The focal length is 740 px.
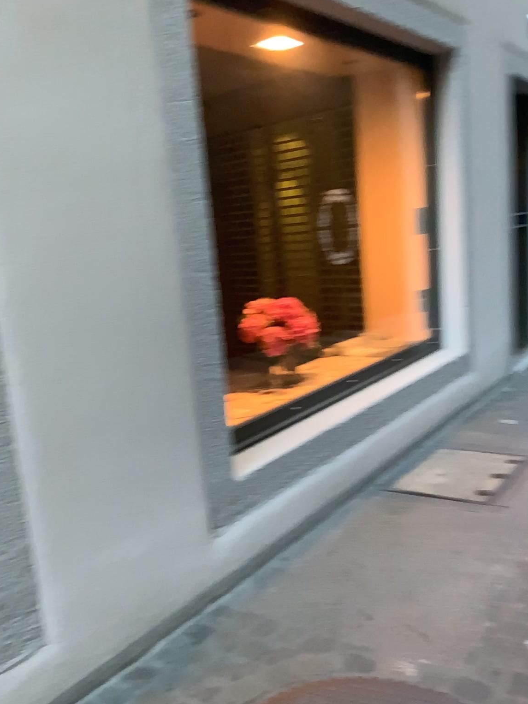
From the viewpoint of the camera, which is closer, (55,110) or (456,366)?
(55,110)

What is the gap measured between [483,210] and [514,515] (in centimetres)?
229

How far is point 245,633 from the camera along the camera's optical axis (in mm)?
2215

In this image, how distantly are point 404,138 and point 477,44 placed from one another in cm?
65

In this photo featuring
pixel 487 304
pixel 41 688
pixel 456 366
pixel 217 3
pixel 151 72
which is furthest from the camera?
pixel 487 304

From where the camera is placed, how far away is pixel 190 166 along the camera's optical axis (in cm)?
228

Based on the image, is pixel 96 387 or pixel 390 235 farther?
pixel 390 235

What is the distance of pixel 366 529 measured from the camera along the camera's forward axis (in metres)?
2.89

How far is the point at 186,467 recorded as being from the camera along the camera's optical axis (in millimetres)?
2303

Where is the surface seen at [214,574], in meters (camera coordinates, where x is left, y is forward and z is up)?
(0.16, 2.41, -0.73)

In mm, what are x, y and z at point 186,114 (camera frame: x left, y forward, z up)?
(234, 2266, 720)

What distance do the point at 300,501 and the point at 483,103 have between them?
2819mm

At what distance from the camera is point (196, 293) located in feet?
7.65

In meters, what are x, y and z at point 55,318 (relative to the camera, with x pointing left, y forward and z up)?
(0.52, 1.86, 0.08)

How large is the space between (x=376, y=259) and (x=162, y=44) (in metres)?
2.60

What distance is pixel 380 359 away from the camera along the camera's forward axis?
12.6ft

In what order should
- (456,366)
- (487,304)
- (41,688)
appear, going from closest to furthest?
(41,688)
(456,366)
(487,304)

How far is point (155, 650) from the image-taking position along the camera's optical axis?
7.00ft

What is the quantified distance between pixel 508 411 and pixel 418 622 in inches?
96.9

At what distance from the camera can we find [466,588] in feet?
7.79

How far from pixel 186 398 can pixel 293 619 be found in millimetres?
766

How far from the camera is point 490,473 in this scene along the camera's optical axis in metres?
3.35
